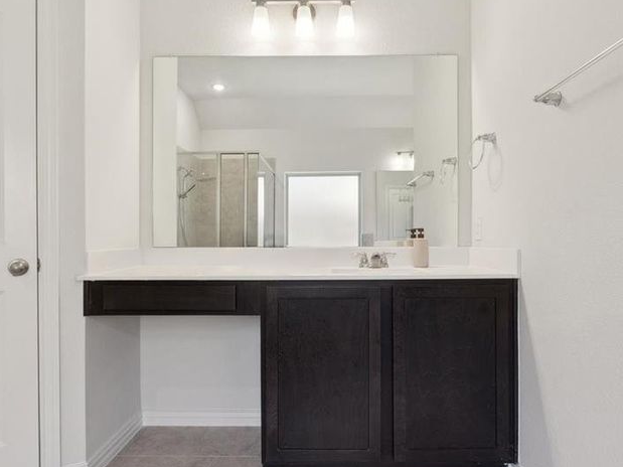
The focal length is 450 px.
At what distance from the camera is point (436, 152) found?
7.76 feet

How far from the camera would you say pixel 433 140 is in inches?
93.5

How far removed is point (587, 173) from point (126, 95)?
2019mm

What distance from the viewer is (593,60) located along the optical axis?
3.84 ft

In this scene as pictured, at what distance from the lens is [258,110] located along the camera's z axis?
95.5 inches

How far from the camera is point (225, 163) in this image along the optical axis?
2402 mm

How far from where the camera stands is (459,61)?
237 cm

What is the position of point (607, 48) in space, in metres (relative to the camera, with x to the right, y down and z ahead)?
(0.76, -0.47, 1.16)

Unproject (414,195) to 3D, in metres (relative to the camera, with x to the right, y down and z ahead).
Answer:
(0.54, -0.20, 2.36)

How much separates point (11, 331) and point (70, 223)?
450mm

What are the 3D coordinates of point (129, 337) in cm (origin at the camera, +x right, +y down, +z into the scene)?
(-92, 53, 226)

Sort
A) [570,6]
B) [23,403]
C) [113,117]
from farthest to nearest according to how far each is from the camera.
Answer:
[113,117] > [23,403] > [570,6]

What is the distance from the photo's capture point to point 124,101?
222 cm

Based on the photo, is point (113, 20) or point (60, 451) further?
point (113, 20)

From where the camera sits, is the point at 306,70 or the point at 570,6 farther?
the point at 306,70

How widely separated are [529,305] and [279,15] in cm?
189

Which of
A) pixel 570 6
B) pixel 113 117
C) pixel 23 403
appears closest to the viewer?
pixel 570 6

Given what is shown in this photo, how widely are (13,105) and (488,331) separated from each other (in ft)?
6.60

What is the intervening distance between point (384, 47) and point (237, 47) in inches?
30.8

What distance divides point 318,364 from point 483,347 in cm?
66

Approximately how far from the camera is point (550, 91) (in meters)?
1.44

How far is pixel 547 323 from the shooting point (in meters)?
1.55

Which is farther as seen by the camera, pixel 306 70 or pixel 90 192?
pixel 306 70
